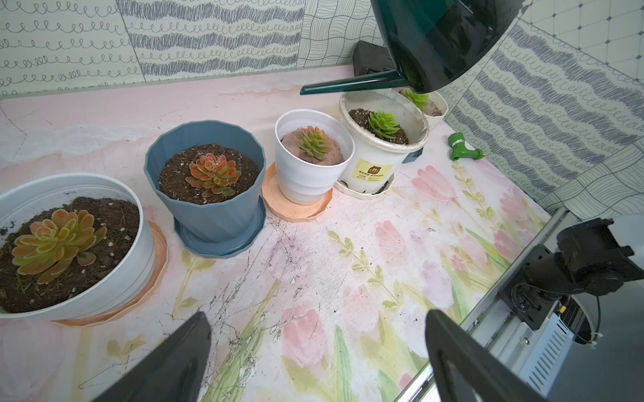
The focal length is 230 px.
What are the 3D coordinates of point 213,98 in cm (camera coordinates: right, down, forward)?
(-24.7, -21.6, 53.6)

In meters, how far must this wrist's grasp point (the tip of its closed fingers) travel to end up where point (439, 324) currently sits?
0.048

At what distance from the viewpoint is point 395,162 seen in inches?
15.65

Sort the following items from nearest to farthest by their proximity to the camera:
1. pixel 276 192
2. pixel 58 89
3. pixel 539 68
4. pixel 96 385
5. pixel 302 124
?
pixel 96 385
pixel 302 124
pixel 276 192
pixel 58 89
pixel 539 68

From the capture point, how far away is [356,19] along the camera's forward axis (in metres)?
0.726

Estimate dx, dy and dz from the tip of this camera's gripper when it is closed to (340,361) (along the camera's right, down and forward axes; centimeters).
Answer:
(3.0, 15.7, 20.6)

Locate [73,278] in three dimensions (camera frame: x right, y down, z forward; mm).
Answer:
(-231, 74, 213)

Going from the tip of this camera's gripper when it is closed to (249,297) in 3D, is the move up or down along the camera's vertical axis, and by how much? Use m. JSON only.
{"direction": "down", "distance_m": 0.085}

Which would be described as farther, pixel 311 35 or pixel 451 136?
pixel 311 35

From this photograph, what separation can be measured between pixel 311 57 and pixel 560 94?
66.6 centimetres

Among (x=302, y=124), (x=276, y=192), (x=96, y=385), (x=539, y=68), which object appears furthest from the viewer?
(x=539, y=68)

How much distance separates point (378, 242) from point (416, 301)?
10.7 cm

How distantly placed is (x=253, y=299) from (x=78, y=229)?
8.02 inches

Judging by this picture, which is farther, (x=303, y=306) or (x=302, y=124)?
(x=302, y=124)

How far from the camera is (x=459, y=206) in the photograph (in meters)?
0.519

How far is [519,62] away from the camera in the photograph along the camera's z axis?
59.3 cm

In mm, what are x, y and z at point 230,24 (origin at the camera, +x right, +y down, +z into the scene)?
(-212, -388, 547)

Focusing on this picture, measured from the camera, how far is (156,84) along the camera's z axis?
0.542m

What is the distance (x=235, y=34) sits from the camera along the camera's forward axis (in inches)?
22.36

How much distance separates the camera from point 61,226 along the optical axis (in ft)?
0.696

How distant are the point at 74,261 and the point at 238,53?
0.569m

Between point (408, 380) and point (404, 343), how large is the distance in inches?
1.59

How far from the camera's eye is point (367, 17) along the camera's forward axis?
74.3 centimetres

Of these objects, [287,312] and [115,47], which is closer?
[287,312]

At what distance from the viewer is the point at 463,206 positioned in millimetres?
522

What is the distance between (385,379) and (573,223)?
0.649 m

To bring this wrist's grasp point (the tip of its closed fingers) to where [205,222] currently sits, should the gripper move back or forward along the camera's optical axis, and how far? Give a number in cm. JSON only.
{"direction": "forward", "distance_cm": 17.4}
